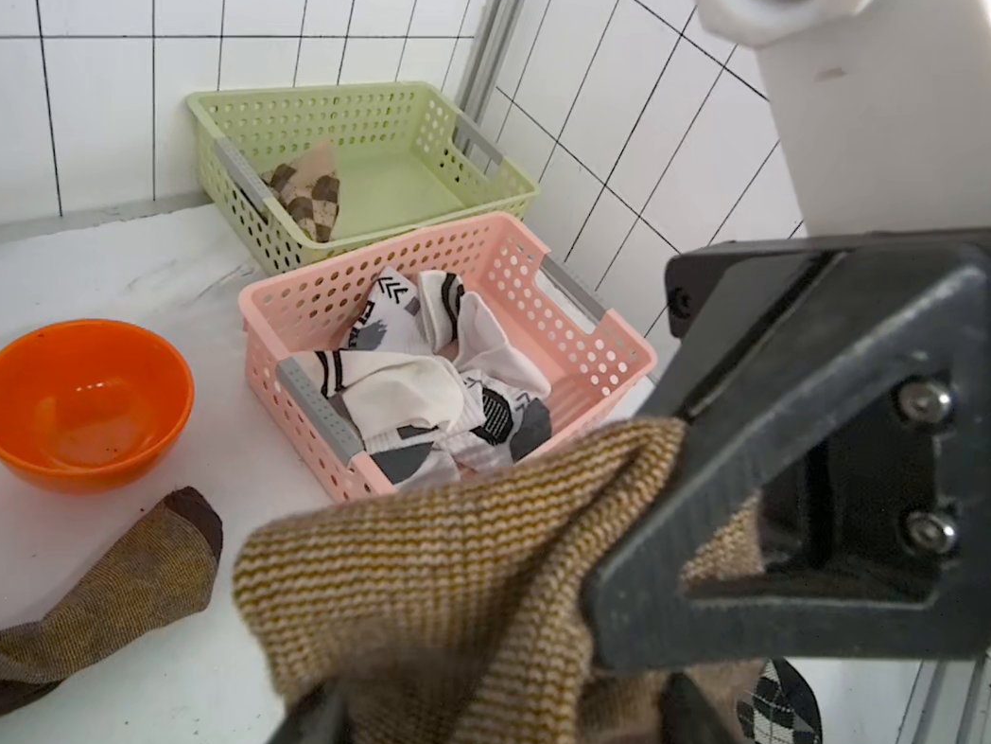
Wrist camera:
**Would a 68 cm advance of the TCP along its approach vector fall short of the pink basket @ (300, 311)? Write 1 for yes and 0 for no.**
0

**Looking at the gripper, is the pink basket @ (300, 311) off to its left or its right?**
Left

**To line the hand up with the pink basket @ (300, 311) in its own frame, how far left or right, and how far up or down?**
Left: 13.8 cm, down: 11.6 cm

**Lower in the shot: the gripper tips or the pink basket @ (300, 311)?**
The gripper tips

